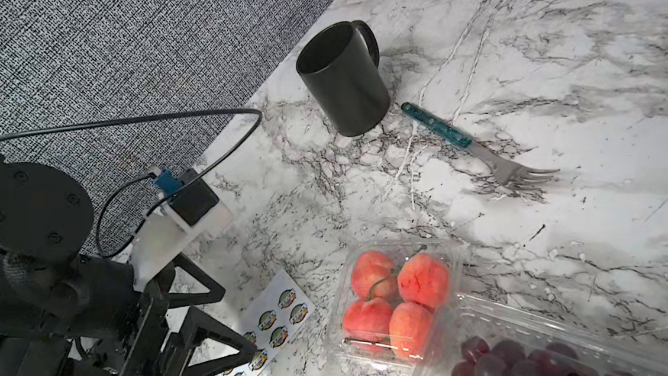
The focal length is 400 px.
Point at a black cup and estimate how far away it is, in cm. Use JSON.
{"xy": [337, 64], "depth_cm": 43.5}
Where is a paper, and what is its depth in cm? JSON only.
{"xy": [274, 321], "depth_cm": 42.4}
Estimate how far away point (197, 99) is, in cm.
76.0
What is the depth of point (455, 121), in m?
0.436
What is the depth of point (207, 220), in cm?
30.9
